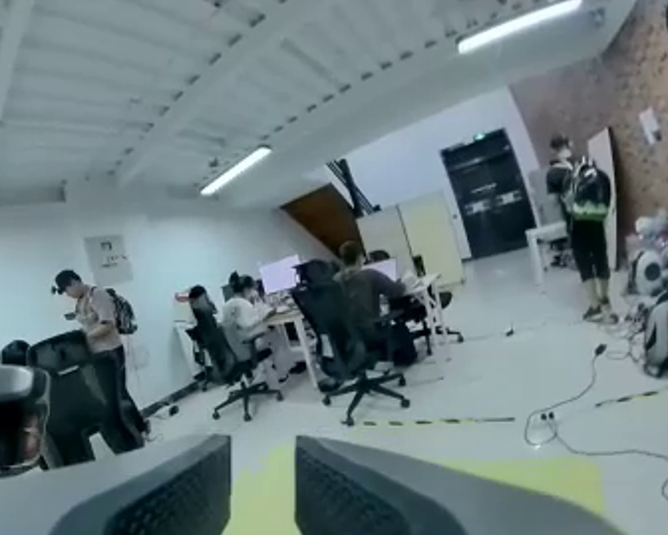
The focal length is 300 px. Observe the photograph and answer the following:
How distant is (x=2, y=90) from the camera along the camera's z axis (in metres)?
1.00

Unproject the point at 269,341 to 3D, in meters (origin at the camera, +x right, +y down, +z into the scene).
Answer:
(-0.630, 0.738, 2.900)

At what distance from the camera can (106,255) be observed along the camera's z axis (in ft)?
9.14

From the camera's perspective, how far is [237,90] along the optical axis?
2611 millimetres

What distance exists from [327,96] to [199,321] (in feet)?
9.39

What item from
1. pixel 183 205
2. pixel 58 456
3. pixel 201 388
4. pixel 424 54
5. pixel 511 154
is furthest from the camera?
pixel 511 154

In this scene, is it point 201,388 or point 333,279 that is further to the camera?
point 201,388

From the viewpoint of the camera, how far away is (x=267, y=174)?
14.847 feet

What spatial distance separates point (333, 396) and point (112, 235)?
9.980 ft

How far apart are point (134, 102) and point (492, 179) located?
826.9 centimetres

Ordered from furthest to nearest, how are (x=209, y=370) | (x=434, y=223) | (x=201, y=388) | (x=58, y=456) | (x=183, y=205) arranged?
(x=434, y=223), (x=183, y=205), (x=201, y=388), (x=209, y=370), (x=58, y=456)

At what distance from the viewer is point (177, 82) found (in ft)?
7.01

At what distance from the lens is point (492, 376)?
2.09m

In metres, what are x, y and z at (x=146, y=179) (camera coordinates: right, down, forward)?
(-2.488, -1.266, 3.515)

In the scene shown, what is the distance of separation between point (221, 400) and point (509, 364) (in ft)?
9.00

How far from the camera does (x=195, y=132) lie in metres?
3.00

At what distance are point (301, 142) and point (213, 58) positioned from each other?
6.795ft

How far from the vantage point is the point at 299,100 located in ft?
10.56

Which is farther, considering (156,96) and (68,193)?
(68,193)

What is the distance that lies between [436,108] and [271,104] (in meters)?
1.99

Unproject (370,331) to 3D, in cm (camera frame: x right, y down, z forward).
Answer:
(25.3, 42.0, 201.8)

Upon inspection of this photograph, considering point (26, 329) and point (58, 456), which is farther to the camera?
point (26, 329)

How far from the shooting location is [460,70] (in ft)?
10.36
